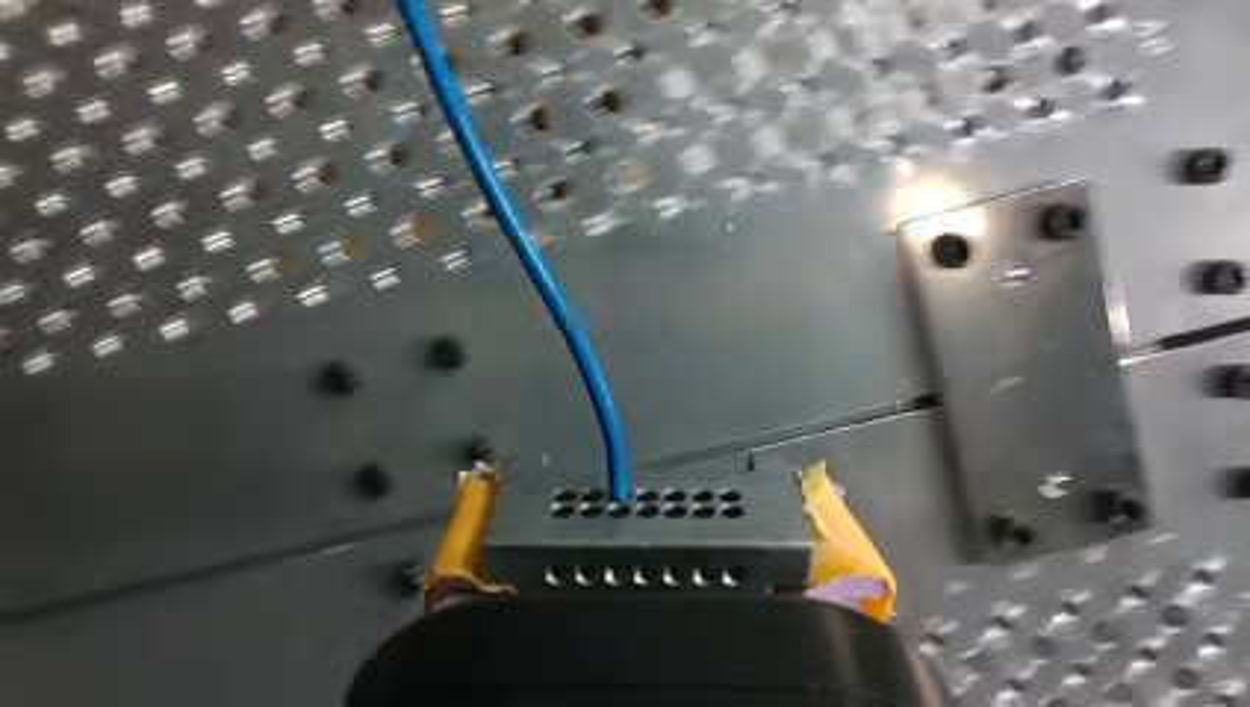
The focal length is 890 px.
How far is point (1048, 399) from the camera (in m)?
0.244
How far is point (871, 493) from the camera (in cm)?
25.2
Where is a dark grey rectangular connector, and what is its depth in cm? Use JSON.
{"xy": [650, 519], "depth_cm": 11.4}
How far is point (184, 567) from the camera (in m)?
0.255
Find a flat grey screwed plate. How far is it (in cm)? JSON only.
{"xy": [1024, 366], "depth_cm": 24.2}
